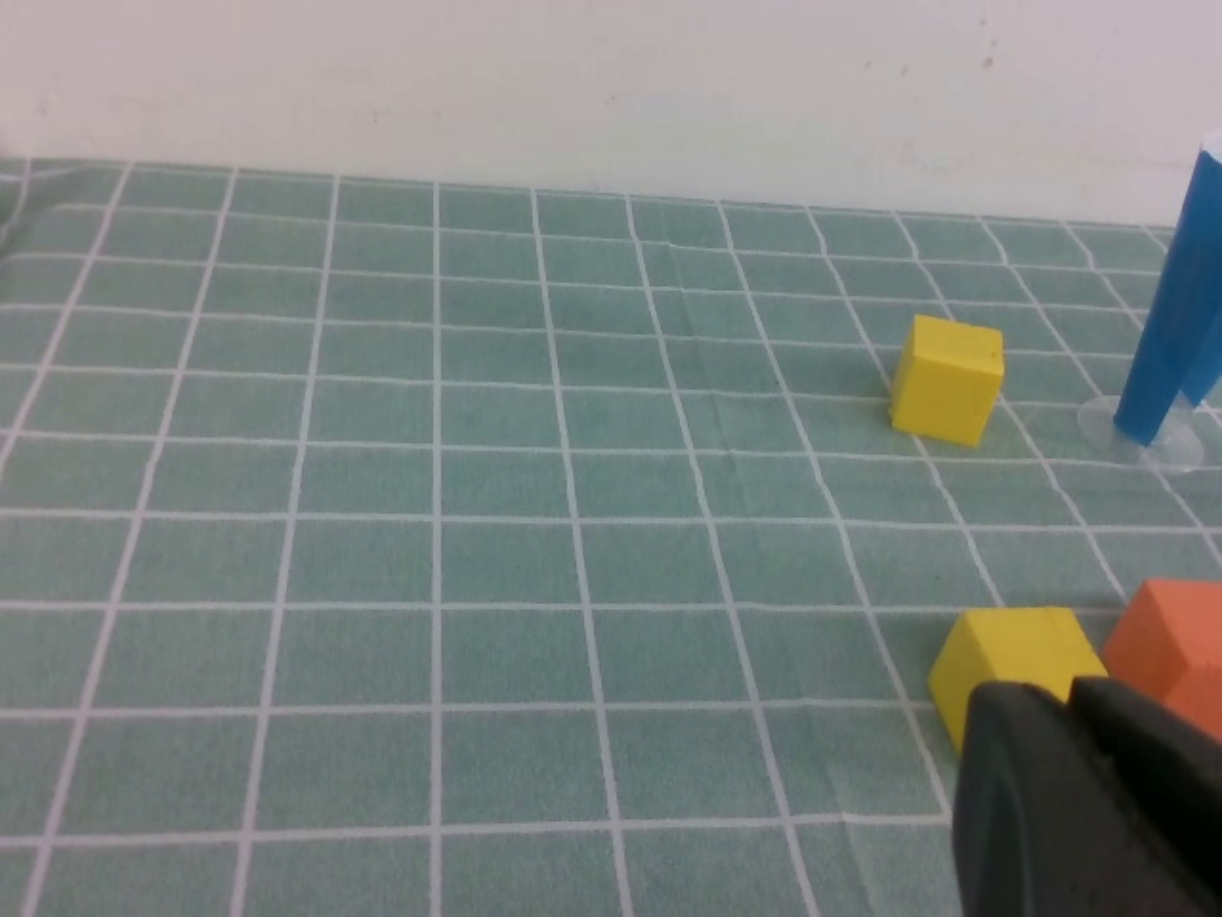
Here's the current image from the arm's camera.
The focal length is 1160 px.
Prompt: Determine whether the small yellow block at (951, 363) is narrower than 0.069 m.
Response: Yes

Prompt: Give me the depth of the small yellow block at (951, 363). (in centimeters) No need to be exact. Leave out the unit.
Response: 46

